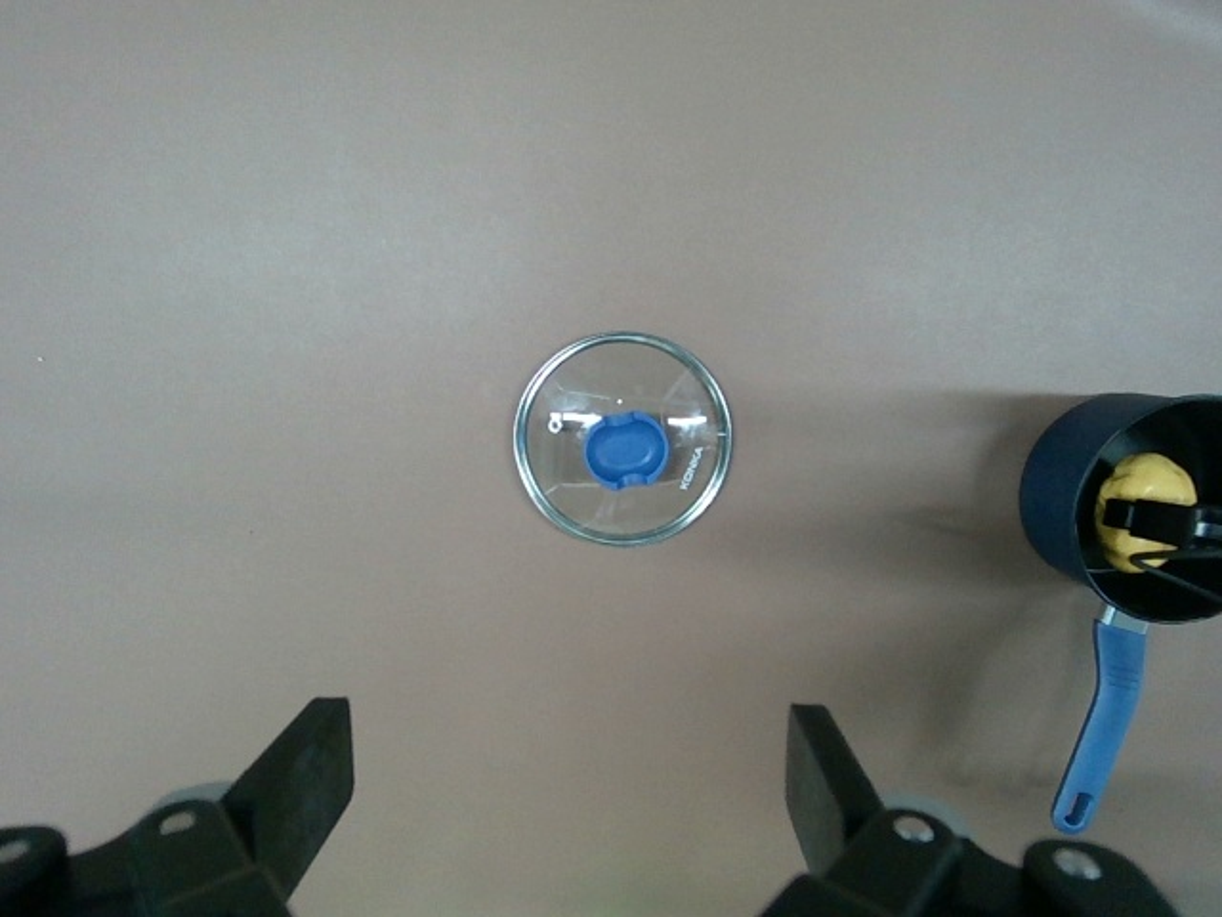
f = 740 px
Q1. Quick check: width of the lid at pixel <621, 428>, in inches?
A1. The lid at pixel <621, 428>: about 6.9 in.

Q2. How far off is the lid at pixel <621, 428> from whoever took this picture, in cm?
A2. Approximately 55.0 cm.

